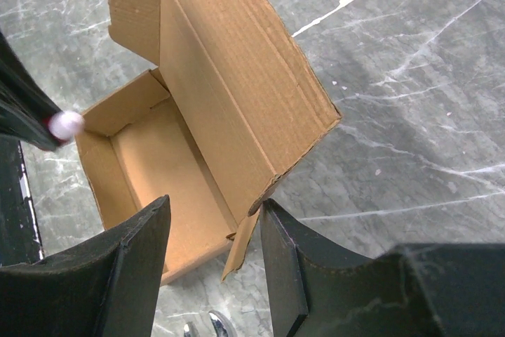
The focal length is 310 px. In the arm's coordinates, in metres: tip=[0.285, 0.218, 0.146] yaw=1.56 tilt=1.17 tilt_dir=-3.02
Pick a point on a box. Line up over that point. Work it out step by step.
Box: pixel (200, 133)
Going straight down, the gripper lands at: (244, 218)
Error right in the picture ≈ -0.039 m
Error up in the picture ≈ 0.070 m
Picture right, in the arm's axes = (cos(yaw), sin(yaw)) = (cos(1.56), sin(1.56)) = (0.011, 1.000)
Picture up, in the arm's axes = (-sin(yaw), cos(yaw)) = (-1.000, 0.011)
Move = error right × picture right + error up × picture up = -0.039 × (0.011, 1.000) + 0.070 × (-1.000, 0.011) = (-0.070, -0.038) m
Goal = tip + move = (0.285, 0.218) + (-0.070, -0.038) = (0.215, 0.180) m
Distance to move = √((-0.070)² + (-0.038)²) = 0.080 m
Lined up to begin with (within 0.02 m)? 0.080 ≥ 0.02, so no
